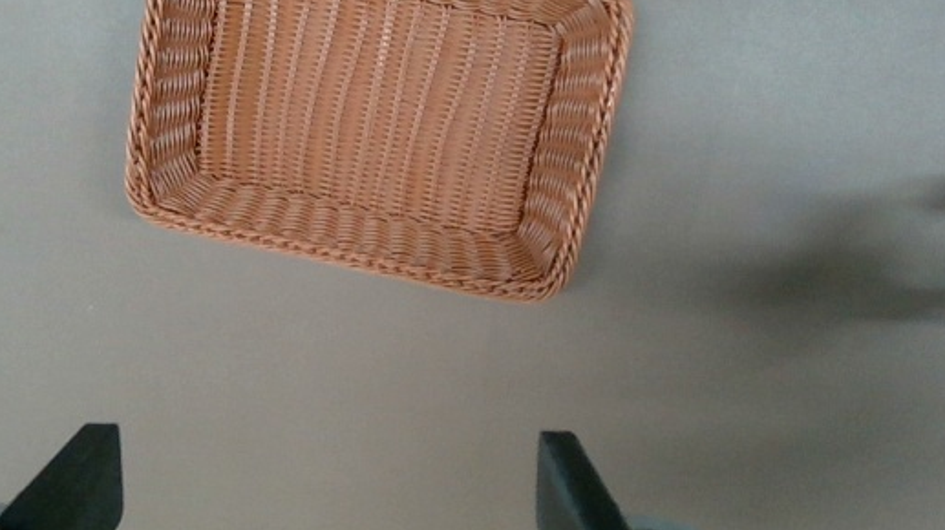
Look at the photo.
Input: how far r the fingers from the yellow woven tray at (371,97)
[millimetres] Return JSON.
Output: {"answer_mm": 432}
